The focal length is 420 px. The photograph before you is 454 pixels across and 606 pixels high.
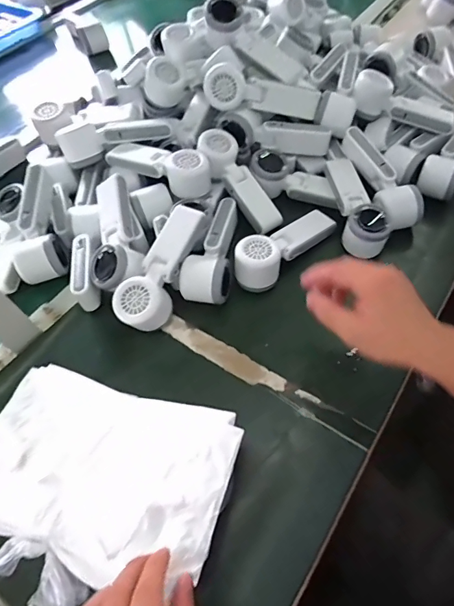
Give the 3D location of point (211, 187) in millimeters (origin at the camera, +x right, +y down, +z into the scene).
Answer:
(-20, -171, 620)

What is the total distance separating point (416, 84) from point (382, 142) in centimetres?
16.6

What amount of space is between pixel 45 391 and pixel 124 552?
0.176 m

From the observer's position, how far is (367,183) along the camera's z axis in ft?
2.016

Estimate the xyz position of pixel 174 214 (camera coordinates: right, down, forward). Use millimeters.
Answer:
(-64, -113, 540)

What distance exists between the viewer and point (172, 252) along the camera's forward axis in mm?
525

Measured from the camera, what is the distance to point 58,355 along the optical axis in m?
0.529

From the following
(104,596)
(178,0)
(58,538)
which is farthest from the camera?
(178,0)

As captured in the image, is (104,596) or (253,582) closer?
(104,596)

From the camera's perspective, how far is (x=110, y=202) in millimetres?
578

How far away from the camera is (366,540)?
491 mm

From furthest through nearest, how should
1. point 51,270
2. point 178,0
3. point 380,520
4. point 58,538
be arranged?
point 178,0, point 51,270, point 380,520, point 58,538

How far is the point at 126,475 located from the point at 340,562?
0.292 metres

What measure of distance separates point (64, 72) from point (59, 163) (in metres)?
0.774

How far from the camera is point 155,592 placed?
11.19 inches

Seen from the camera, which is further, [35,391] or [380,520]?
[380,520]

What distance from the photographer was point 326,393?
1.667 ft

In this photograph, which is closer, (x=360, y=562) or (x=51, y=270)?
(x=360, y=562)

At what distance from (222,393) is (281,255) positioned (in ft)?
0.634

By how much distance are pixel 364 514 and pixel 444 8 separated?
3.303 feet

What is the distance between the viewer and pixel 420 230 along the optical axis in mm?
612

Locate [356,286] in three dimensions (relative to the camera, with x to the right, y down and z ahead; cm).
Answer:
(11.6, -1.5, 36.2)

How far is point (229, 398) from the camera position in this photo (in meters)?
0.480
